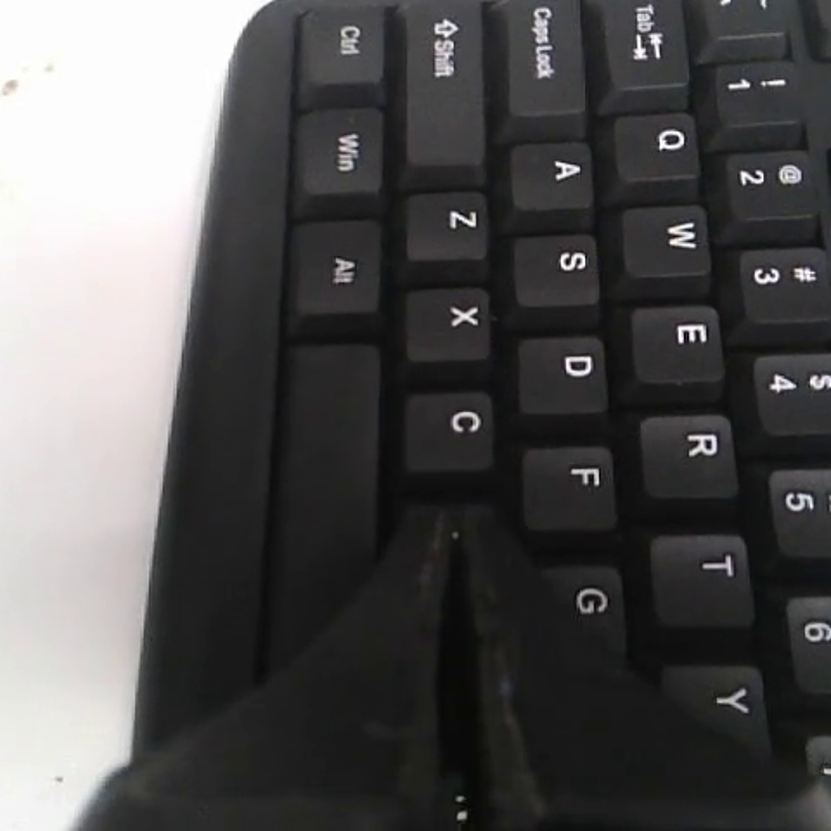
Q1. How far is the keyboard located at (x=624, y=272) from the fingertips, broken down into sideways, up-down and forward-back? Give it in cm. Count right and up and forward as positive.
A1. +3.0, +4.0, +4.3

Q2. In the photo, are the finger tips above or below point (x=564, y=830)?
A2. above

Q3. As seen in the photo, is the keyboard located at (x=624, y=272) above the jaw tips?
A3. yes

